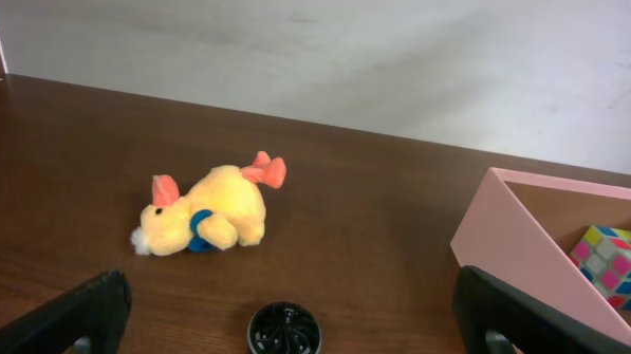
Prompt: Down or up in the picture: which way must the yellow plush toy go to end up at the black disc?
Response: down

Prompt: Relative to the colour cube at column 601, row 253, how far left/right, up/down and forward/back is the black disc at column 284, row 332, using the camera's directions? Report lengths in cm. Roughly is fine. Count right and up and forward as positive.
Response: (-31, -3, -9)

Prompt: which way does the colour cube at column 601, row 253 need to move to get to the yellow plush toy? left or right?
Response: left

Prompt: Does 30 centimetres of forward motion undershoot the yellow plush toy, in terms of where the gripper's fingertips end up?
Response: no

